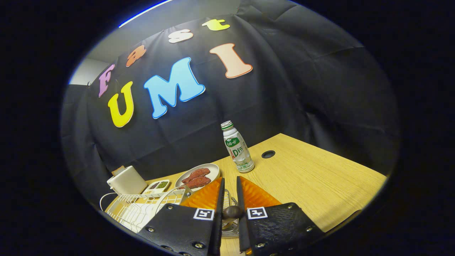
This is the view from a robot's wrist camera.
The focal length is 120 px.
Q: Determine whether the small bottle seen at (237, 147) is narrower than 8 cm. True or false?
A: True
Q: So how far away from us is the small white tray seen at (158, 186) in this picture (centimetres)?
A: Roughly 43.7 cm
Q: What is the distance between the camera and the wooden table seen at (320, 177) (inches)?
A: Roughly 7.6 in
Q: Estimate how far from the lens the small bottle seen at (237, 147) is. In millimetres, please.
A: Roughly 335 mm
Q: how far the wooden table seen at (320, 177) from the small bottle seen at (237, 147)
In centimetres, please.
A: Roughly 24.9 cm
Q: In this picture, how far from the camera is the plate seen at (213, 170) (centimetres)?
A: Roughly 45.5 cm
